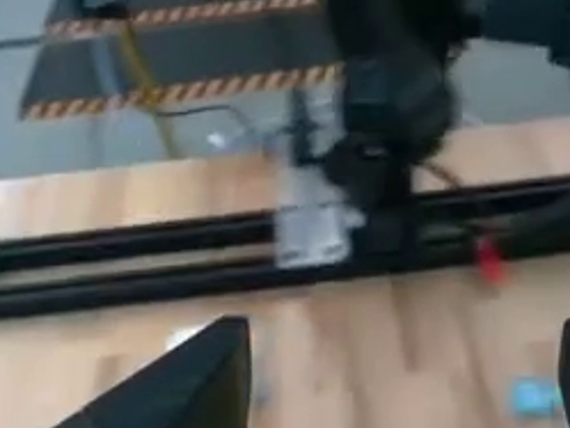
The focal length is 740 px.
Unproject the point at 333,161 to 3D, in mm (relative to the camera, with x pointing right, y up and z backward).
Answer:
(35, 38, -531)

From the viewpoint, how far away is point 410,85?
0.49 metres

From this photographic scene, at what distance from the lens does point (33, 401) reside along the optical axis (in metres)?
0.53

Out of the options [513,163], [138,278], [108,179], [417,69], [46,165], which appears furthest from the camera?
[46,165]

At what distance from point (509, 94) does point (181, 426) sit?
76.06 inches

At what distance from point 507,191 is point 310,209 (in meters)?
0.17

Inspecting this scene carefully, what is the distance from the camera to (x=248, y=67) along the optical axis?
2.44m

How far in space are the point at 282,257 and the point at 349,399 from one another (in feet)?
0.42

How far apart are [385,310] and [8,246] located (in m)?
0.32

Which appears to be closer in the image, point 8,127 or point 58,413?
point 58,413

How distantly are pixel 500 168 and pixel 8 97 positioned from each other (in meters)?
2.16

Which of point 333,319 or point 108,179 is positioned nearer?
point 333,319

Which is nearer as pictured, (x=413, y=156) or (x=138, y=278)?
(x=413, y=156)

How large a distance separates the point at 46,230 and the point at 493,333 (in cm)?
39.2

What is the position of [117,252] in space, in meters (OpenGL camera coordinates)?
(-0.136, -0.032, -0.621)

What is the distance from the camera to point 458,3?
79.0cm

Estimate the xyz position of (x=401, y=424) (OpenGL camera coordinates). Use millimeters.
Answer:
(77, -138, -480)

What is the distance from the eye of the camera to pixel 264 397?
509mm

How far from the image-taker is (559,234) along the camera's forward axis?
22.36 inches

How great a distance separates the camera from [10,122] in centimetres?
236.6

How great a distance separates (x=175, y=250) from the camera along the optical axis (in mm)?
620

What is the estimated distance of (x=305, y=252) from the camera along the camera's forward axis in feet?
1.89

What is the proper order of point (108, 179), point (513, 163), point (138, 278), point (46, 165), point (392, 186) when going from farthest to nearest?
point (46, 165), point (108, 179), point (513, 163), point (138, 278), point (392, 186)
